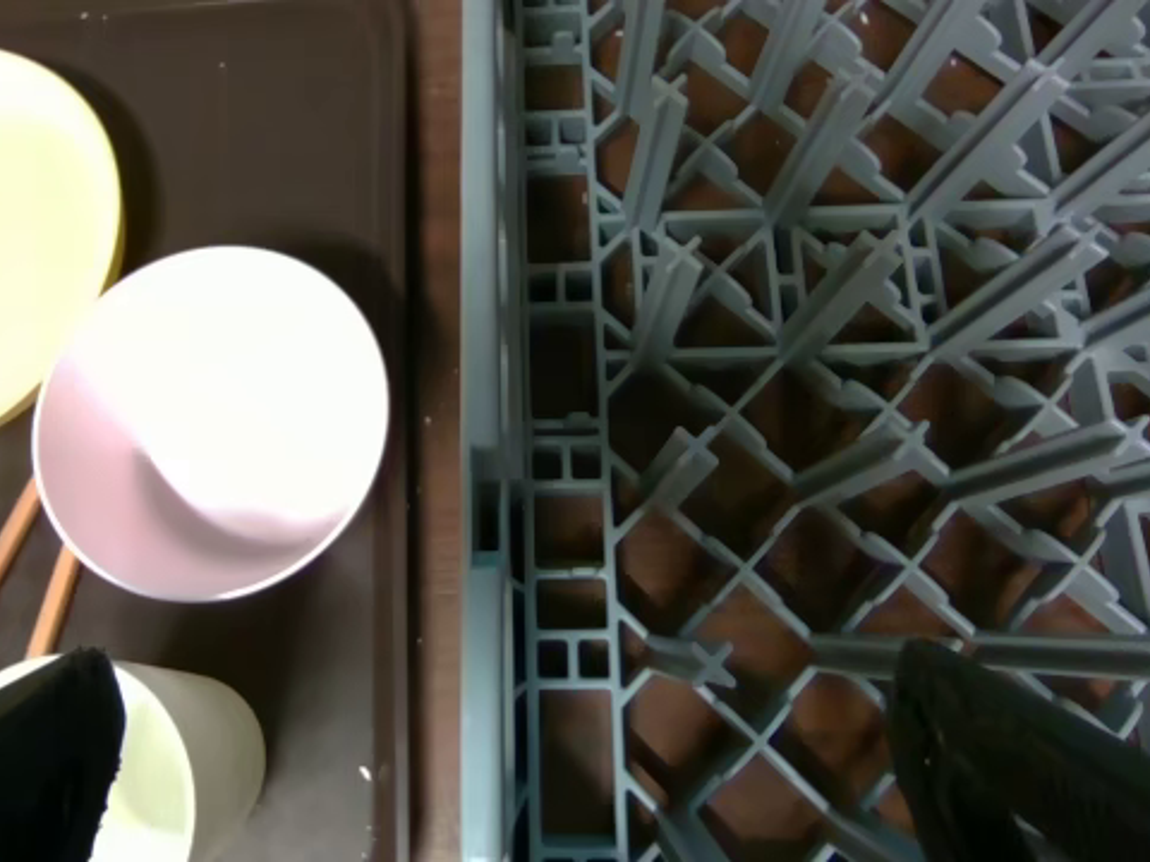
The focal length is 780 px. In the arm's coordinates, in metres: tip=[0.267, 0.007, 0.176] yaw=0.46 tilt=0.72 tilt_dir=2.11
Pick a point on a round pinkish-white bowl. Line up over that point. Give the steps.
Round pinkish-white bowl: at (212, 420)
Where the gripper would land: (516, 687)
Offset right in the picture ~ -0.119 m
Offset up in the picture ~ 0.093 m
Picture right, in the arm's axes = (cos(yaw), sin(yaw)) = (cos(0.46), sin(0.46)) = (0.896, 0.444)
Picture up, in the arm's axes = (-sin(yaw), cos(yaw)) = (-0.444, 0.896)
Move = offset right * picture right + offset up * picture up = -0.119 * (0.896, 0.444) + 0.093 * (-0.444, 0.896) = (-0.148, 0.030) m
Target = tip + move = (0.267, 0.007) + (-0.148, 0.030) = (0.119, 0.037) m
Length of the move = sqrt((-0.148)**2 + 0.030**2) = 0.151 m
Lined up before moving (within 0.02 m)? 0.151 >= 0.02, so no
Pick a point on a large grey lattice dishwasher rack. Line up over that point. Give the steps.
Large grey lattice dishwasher rack: at (545, 310)
Where the gripper would land: (516, 687)
Offset right in the picture ~ 0.008 m
Offset up in the picture ~ 0.130 m
Picture right, in the arm's axes = (cos(yaw), sin(yaw)) = (cos(0.46), sin(0.46)) = (0.896, 0.444)
Picture up, in the arm's axes = (-sin(yaw), cos(yaw)) = (-0.444, 0.896)
Move = offset right * picture right + offset up * picture up = 0.008 * (0.896, 0.444) + 0.130 * (-0.444, 0.896) = (-0.051, 0.120) m
Target = tip + move = (0.267, 0.007) + (-0.051, 0.120) = (0.216, 0.127) m
Length of the move = sqrt((-0.051)**2 + 0.120**2) = 0.130 m
Lined up before moving (within 0.02 m)? 0.130 >= 0.02, so no
